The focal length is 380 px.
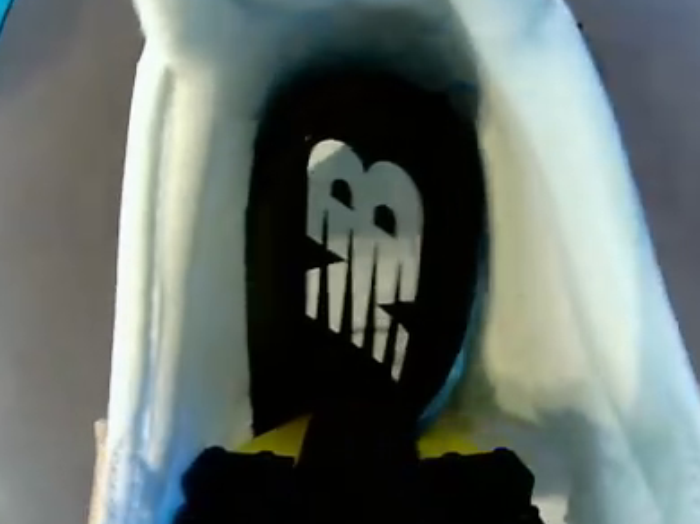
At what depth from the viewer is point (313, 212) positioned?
91 mm

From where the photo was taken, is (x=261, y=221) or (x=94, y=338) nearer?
(x=261, y=221)

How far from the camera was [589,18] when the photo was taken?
119mm

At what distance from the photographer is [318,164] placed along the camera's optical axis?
0.091 meters

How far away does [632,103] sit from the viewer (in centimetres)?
11.7

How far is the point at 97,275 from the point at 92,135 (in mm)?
72

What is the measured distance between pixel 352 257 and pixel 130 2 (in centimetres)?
21.0

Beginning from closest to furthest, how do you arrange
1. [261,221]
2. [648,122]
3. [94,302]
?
[261,221] → [648,122] → [94,302]

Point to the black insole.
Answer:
[363, 244]

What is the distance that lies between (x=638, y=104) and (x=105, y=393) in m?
0.277

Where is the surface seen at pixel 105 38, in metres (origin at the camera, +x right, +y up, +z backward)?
(-0.142, 0.130, -0.157)

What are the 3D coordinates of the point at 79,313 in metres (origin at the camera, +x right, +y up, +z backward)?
(-0.134, -0.024, -0.152)

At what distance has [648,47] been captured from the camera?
0.114 meters

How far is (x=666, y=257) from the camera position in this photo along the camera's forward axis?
11.4 cm

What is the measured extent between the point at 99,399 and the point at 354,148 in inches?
6.68

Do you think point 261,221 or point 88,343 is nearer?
point 261,221

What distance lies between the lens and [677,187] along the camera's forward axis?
0.370 feet

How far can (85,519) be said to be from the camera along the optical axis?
156 mm
